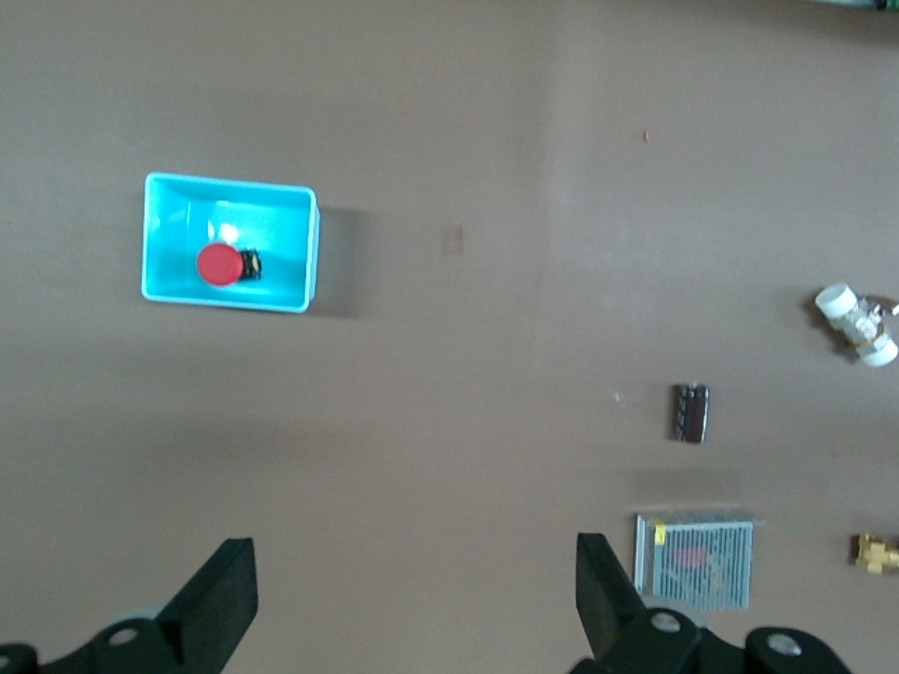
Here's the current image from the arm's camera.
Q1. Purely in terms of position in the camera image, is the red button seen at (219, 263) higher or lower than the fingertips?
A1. The red button seen at (219, 263) is higher in the camera image.

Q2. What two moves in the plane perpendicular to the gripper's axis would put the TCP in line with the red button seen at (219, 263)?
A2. The gripper should go 19 centimetres to the left and 10 centimetres up.

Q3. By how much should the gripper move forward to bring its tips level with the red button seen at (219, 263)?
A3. About 32 centimetres, forward only.

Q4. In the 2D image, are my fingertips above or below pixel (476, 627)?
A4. In the 2D image, the fingertips are above pixel (476, 627).

